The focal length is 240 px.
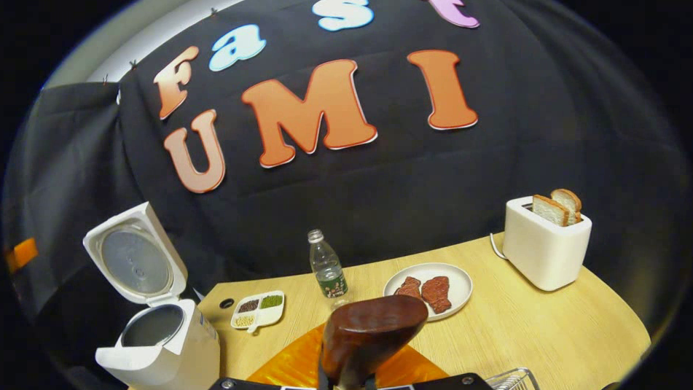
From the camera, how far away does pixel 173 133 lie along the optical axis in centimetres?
70.7

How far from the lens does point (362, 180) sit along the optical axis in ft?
2.230

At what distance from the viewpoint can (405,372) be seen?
0.239 feet

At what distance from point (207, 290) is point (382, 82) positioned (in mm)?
1266

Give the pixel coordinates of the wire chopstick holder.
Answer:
(517, 389)

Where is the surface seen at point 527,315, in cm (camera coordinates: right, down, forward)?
(34.3, 23.7, 27.9)

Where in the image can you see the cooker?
(163, 361)

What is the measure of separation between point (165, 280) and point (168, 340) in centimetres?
17.8

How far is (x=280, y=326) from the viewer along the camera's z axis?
0.459m

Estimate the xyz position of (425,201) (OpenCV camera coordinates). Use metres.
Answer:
(0.236, 0.018, 0.670)

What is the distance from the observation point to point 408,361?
3.22 inches

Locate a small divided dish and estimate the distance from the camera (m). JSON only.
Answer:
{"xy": [259, 310], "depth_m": 0.522}

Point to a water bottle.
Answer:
(327, 268)

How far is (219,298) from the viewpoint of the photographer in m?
0.662

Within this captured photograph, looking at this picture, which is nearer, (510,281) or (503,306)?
(503,306)

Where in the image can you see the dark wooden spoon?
(372,334)

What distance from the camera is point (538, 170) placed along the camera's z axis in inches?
23.06

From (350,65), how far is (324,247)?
0.569 metres

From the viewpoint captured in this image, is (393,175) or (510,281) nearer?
(510,281)

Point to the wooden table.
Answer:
[531,332]

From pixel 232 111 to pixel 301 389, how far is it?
2.639 ft

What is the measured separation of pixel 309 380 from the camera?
67 mm
